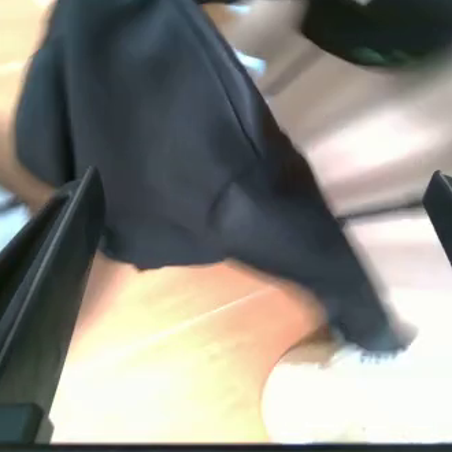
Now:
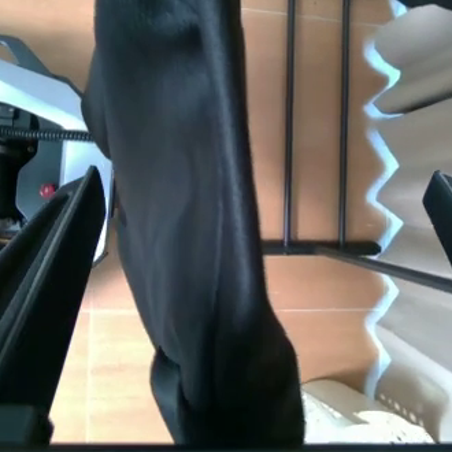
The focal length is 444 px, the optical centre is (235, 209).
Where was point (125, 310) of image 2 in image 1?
[93, 358]
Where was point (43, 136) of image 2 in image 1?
out of view
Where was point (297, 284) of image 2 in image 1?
[241, 273]
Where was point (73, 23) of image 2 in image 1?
out of view
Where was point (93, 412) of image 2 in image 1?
out of view
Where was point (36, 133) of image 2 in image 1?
out of view
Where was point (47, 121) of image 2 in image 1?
out of view
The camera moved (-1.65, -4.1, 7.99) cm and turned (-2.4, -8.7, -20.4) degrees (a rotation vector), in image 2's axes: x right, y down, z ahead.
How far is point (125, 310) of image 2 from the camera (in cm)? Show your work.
Match in image 1: (93, 358)
Lens distortion: small
Corrected for the turn = (93, 358) rotated by (2.4, 8.7, 20.4) degrees = (127, 288)
Parallax in y = 288 - 310 = -22 px
Pixels from centre = 288 - 209 = 79 px
Depth = (focal length * move down - pixels from centre * move ahead) / parallax = (444 * (-4.1) - 79 * 7.99) / (-22) = (-1820.4 - 631.21) / (-22) = -2451.61 / (-22) = 111.4 cm
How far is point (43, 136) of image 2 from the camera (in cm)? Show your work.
Match in image 1: out of view, so can't triangulate
Depth ≈ 88.0 cm
